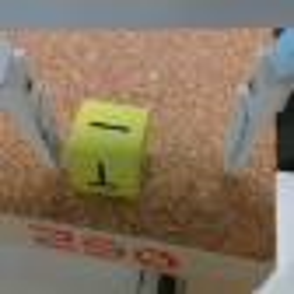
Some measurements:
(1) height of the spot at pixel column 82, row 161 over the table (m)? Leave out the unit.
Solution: 0.027
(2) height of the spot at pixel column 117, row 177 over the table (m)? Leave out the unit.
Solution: 0.019
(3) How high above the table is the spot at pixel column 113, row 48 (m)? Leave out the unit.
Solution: 0.000
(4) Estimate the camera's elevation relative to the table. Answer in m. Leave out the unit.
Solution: 0.164
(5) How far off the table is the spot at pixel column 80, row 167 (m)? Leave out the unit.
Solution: 0.022
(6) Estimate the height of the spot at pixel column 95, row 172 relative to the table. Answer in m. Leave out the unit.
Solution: 0.020
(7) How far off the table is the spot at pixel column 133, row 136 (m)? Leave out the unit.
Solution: 0.035
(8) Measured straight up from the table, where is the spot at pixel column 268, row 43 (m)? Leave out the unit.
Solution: 0.000
